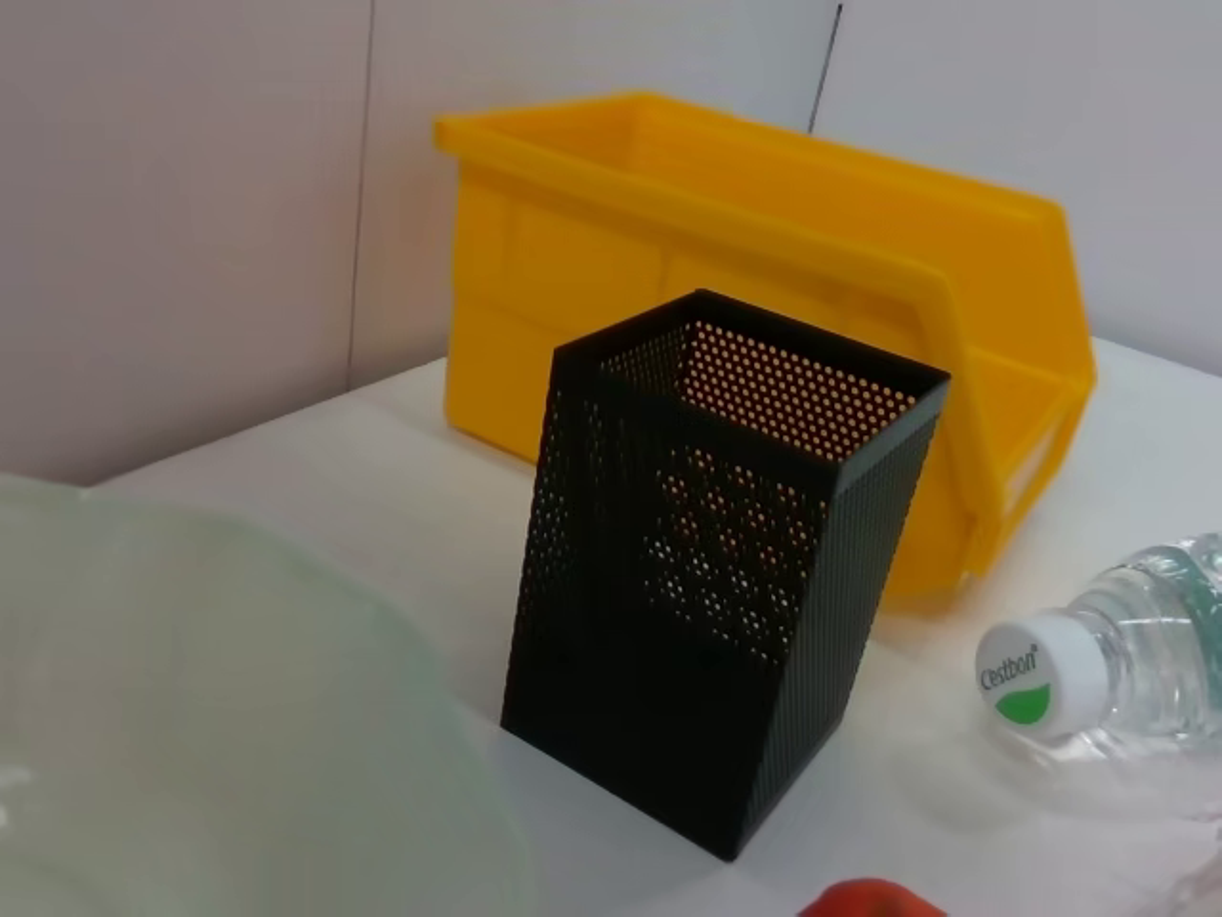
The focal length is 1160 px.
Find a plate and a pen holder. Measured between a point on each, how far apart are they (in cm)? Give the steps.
Plate: pixel (193, 747), depth ≈ 25.4 cm
Pen holder: pixel (716, 575), depth ≈ 25.3 cm
Offset in the image plane ≈ 11.9 cm
Depth offset = 25.4 - 25.3 = 0.1 cm
Distance = √(offset in the image plane² + depth offset²) = √(11.9² + 0.1²) = 11.9 cm
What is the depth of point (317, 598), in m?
0.256
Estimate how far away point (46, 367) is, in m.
0.366
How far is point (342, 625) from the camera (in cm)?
25.2
